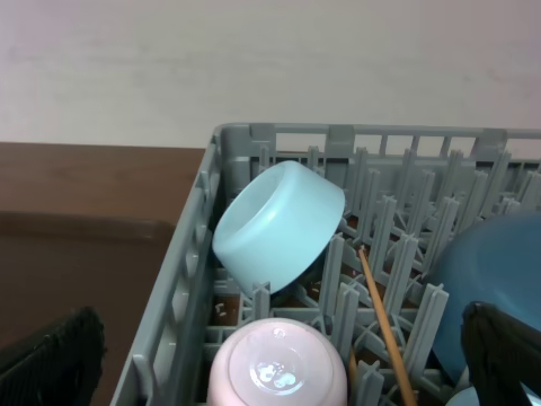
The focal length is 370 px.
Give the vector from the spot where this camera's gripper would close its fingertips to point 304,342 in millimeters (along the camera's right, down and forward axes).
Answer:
(15, 27, 67)

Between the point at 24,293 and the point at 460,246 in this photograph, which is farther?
the point at 24,293

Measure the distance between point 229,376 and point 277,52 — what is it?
492mm

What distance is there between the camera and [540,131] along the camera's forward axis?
435 millimetres

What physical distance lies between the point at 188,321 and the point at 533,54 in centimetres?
60.4

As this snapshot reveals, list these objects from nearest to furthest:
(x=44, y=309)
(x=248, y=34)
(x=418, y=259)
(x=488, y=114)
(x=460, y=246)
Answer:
1. (x=460, y=246)
2. (x=44, y=309)
3. (x=418, y=259)
4. (x=248, y=34)
5. (x=488, y=114)

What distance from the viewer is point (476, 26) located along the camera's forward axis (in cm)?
51.3

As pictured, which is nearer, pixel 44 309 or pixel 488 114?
pixel 44 309

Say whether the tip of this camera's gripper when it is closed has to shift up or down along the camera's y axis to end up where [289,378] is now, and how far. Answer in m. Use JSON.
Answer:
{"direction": "down", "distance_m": 0.036}

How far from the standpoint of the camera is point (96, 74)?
22.34 inches

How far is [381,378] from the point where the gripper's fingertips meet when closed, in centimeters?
9.8

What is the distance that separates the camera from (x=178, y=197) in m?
0.483

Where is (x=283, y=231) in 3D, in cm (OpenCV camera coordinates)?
(0.9, 2.0, 25.0)

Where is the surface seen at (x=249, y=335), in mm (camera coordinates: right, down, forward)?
(-9, 59, 164)

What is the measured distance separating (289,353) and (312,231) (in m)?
0.109

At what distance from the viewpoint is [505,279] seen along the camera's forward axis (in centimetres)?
22.1

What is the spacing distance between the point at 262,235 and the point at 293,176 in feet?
0.164

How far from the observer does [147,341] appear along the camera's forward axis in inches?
6.73

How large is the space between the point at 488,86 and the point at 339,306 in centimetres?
50.5

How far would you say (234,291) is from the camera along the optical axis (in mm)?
330

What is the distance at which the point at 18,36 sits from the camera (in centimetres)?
54.4

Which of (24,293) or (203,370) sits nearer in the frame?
(203,370)

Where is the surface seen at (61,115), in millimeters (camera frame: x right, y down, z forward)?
(-345, -144, 603)

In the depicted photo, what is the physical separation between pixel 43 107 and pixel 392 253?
1.915 ft

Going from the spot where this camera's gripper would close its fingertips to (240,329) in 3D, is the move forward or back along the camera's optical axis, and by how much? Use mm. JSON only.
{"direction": "forward", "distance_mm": 73}

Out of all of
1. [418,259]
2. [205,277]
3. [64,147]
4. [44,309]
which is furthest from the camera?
[64,147]

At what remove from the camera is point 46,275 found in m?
0.347
